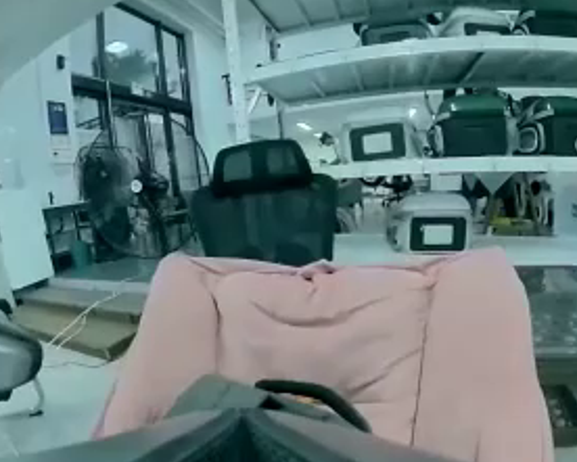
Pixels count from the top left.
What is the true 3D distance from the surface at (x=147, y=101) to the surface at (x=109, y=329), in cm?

493.4 centimeters

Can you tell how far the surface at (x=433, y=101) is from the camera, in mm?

1601 millimeters

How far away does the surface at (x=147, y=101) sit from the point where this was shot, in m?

5.473 meters

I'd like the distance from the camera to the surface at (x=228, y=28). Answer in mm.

1190 millimeters

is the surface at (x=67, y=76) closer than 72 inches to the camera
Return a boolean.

false

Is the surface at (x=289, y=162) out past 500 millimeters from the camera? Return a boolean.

true

